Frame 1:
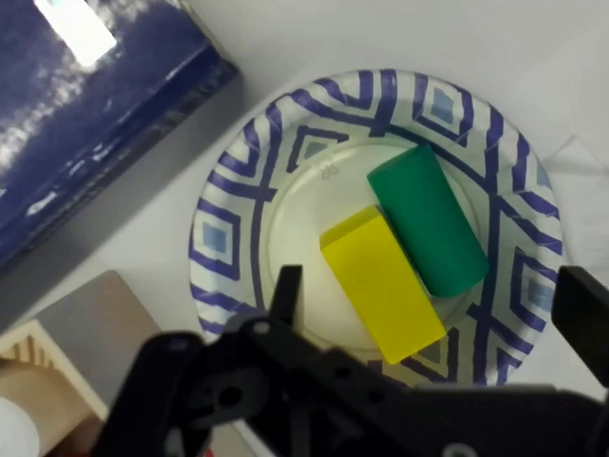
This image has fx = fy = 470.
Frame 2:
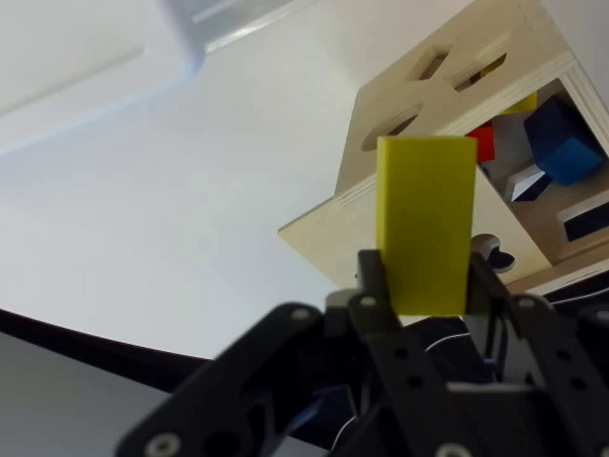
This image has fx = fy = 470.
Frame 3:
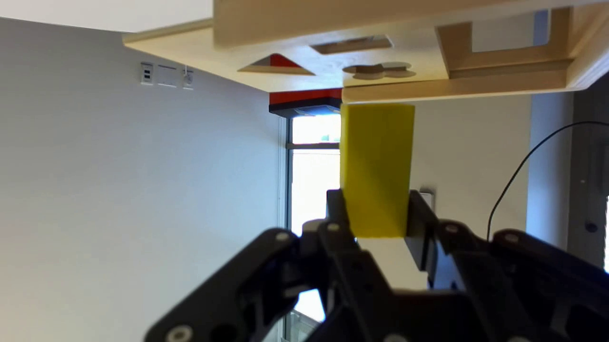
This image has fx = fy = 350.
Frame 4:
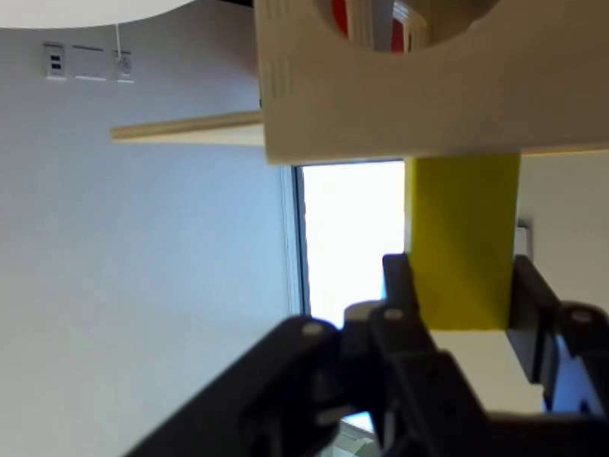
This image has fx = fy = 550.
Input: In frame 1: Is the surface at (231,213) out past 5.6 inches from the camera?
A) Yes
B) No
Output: A
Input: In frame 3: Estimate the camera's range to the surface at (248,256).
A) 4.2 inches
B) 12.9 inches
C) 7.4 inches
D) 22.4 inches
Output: A
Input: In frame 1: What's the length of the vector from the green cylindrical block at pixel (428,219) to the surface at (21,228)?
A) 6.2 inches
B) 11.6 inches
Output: A
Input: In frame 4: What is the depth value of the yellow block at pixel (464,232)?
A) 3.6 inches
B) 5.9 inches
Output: B
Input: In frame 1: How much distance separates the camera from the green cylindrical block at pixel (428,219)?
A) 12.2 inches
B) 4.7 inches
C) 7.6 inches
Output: C
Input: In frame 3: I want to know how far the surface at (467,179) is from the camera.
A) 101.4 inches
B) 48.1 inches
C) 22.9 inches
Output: B
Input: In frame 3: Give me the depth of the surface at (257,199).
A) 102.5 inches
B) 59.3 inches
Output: A
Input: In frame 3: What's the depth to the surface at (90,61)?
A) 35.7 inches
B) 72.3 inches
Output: B
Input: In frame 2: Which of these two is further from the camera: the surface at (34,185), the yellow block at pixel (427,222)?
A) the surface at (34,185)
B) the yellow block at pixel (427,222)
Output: A
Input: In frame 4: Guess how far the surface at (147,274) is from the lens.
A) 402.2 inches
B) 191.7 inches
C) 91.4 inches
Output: C
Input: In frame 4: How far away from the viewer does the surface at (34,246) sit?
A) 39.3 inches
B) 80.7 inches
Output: B
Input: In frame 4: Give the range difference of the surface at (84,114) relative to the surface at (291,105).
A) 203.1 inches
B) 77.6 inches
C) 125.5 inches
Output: B
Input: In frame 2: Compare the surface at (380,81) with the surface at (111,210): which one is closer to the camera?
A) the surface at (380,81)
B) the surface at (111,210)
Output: A
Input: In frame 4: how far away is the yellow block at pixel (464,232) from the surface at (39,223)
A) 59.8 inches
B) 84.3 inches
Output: B
